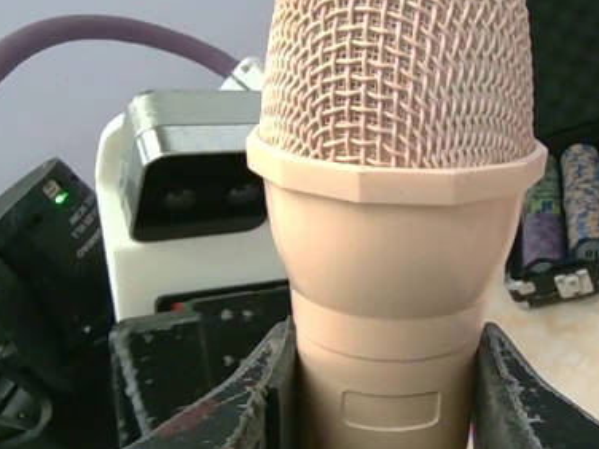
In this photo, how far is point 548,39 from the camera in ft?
2.252

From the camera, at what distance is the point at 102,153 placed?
208mm

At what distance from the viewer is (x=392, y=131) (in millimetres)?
98

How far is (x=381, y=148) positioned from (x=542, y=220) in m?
0.556

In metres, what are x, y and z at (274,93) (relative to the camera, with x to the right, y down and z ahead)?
(-0.003, -0.020, 0.108)

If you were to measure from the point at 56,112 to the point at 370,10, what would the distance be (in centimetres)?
63.1

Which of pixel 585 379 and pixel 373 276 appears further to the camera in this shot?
pixel 585 379

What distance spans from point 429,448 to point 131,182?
0.114 m

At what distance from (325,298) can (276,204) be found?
17 millimetres

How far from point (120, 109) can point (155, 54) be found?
62 mm

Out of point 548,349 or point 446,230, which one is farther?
point 548,349

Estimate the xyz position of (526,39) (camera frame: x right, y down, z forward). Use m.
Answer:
(0.037, -0.031, 0.109)

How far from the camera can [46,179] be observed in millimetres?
260

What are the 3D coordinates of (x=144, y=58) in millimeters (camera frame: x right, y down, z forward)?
(-145, -159, 695)

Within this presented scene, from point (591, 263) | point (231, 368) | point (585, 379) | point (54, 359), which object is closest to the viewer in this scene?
point (231, 368)

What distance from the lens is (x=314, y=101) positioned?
0.103 m

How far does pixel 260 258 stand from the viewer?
218 mm

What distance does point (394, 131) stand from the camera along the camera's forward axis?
0.098m

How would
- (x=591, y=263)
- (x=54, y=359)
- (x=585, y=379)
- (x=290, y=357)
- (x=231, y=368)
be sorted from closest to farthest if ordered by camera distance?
(x=290, y=357) → (x=231, y=368) → (x=54, y=359) → (x=585, y=379) → (x=591, y=263)

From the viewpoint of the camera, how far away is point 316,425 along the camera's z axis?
121 mm

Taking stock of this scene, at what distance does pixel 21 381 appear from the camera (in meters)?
0.294

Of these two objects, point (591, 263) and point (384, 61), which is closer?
point (384, 61)
